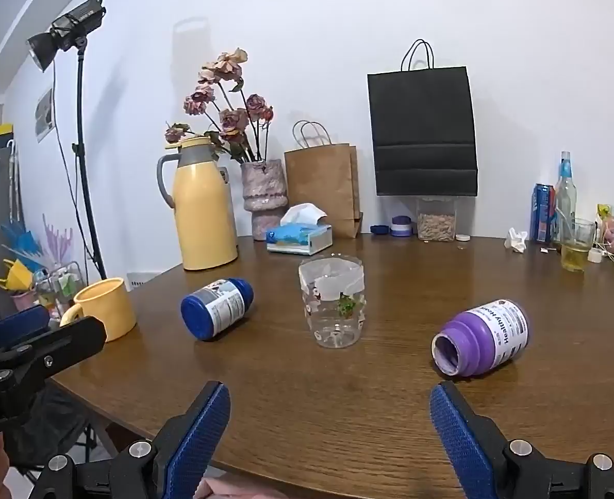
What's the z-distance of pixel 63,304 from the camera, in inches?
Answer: 55.9 inches
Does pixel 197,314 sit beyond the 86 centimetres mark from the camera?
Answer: no
